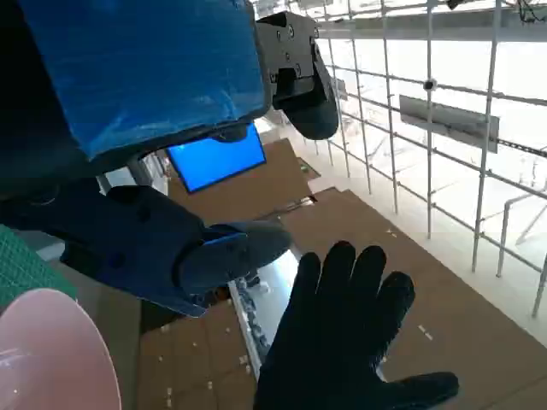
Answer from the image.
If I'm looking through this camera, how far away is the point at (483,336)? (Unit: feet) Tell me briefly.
7.1 feet.
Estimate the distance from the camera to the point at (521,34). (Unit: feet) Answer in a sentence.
It's roughly 7.4 feet from the lens.
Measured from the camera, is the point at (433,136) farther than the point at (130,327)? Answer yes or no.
yes
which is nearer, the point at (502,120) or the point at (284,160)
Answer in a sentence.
That would be the point at (502,120).
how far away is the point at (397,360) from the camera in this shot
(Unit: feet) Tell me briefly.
About 7.2 feet.
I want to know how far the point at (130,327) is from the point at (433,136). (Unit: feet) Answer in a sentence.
It's about 11.1 feet.
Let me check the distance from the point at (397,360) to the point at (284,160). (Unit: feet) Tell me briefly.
7.5 feet
